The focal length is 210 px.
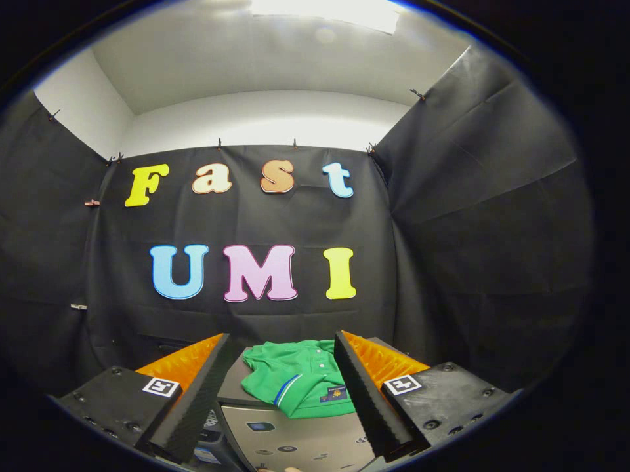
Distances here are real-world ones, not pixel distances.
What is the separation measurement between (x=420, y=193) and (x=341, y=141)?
2.862 ft

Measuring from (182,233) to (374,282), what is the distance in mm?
1034

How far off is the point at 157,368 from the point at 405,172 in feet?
4.007

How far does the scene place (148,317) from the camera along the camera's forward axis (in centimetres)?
75.2

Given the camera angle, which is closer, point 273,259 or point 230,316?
point 230,316

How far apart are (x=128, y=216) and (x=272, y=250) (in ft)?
2.944

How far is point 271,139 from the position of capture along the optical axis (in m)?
1.416

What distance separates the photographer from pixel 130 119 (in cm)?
132.3

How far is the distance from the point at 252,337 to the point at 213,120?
1.891 m

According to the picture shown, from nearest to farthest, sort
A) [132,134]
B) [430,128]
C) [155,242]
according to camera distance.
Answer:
[430,128] < [155,242] < [132,134]

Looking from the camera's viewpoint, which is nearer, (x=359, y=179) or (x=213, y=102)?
(x=359, y=179)

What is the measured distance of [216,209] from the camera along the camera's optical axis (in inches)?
41.69

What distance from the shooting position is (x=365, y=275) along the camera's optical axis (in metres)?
1.063

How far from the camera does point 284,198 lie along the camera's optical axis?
3.834 feet

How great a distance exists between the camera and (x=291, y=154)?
1.297 meters

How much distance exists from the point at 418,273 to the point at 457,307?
12.00 inches

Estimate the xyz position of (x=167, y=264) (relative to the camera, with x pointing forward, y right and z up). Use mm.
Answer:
(883, -729, -159)

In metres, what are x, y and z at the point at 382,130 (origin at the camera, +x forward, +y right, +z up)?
(1.686, 0.651, 1.109)

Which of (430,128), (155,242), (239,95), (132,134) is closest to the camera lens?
(430,128)

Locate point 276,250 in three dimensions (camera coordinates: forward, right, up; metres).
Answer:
(1.048, -0.189, -0.084)

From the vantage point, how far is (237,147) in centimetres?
124.6

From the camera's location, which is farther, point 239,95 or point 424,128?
point 239,95

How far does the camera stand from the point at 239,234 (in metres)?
1.039
